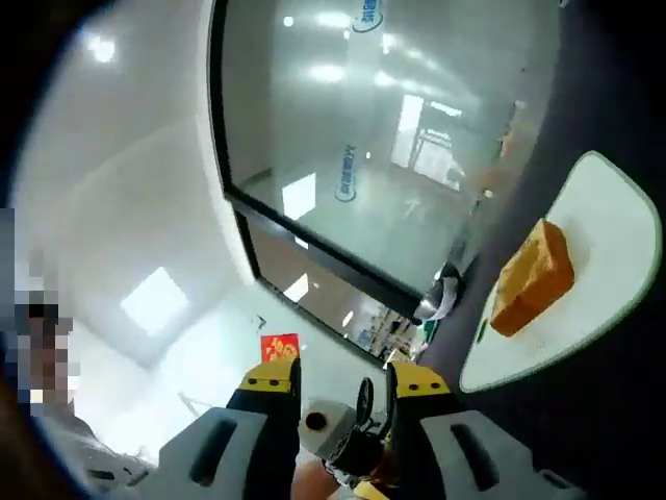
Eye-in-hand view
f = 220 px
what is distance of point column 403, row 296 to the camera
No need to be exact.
94 centimeters, roughly.
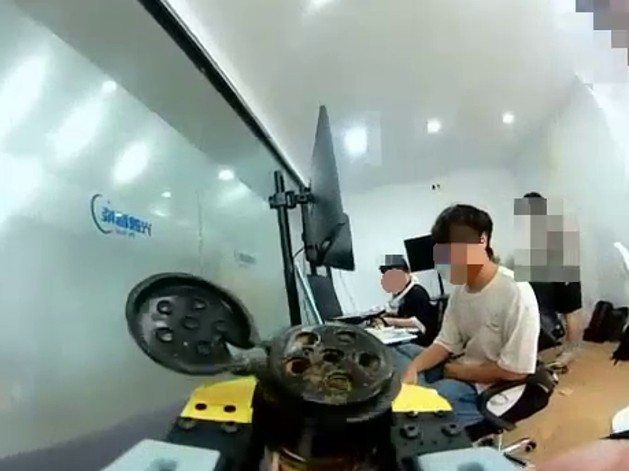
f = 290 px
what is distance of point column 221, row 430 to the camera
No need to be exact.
7 centimeters, roughly.
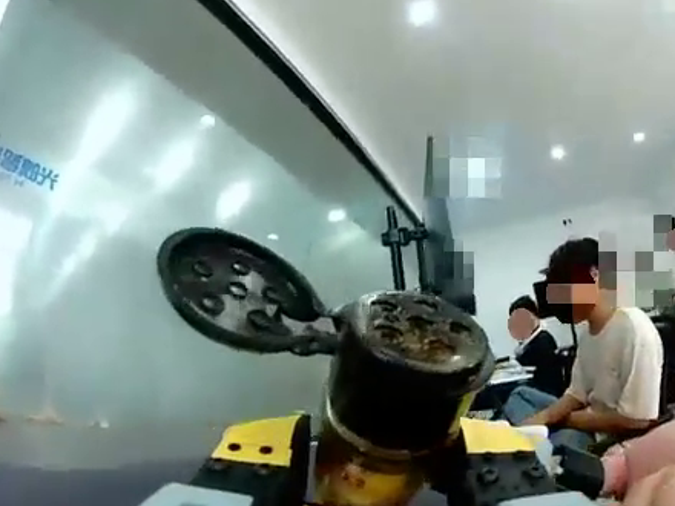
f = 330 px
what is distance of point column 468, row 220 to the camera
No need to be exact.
307 centimeters, roughly.
